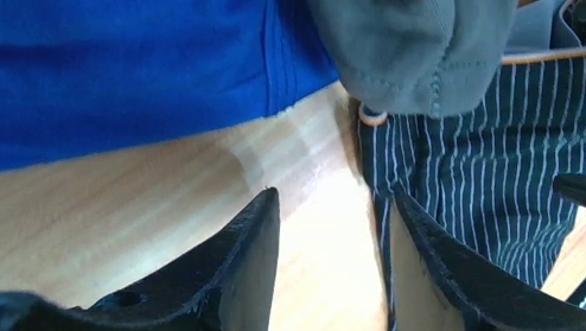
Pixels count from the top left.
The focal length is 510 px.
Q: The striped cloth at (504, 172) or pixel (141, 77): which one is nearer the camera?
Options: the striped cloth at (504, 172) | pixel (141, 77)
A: pixel (141, 77)
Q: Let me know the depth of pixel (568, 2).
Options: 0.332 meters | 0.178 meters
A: 0.178 meters
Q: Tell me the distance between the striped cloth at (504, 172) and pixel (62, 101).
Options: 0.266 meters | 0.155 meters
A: 0.155 meters
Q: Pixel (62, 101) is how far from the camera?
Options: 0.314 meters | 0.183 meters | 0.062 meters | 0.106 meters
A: 0.106 meters
